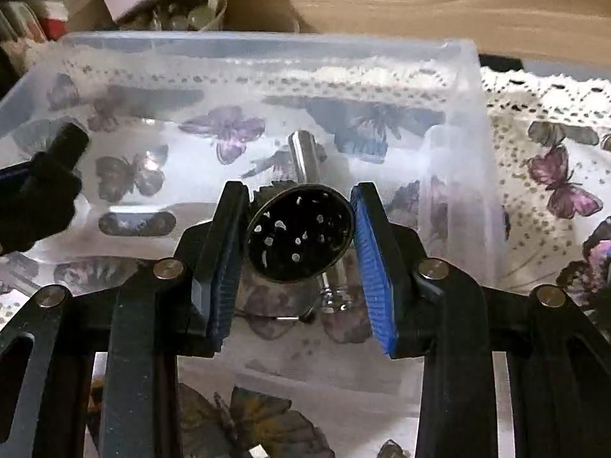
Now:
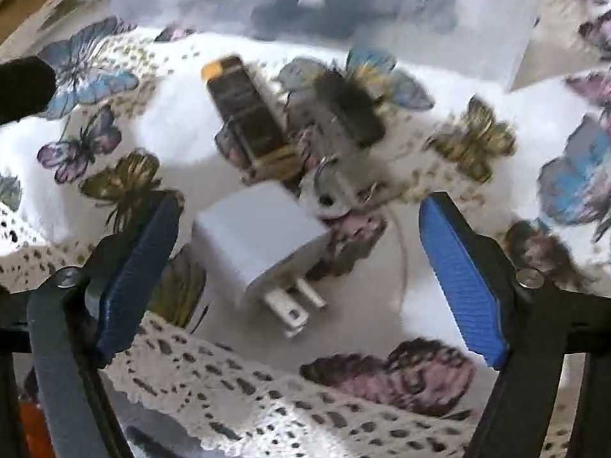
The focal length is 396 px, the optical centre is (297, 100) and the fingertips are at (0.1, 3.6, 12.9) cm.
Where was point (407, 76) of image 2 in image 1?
[305, 418]
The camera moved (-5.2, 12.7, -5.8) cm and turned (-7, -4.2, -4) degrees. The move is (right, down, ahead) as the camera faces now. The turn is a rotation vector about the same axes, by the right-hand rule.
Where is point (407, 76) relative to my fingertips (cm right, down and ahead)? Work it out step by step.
In image 1: (305, 418)
Lens distortion: too large to triangulate
Depth ≈ 19.5 cm
Right of the camera ≈ 5.6 cm
Down from the camera ≈ -1.2 cm
Offset = (right, down, depth) − fingertips = (5.6, -1.2, 19.5) − (0.1, 3.6, 12.9) = (5.5, -4.8, 6.6) cm
Would the fingertips close on that exact spot? no
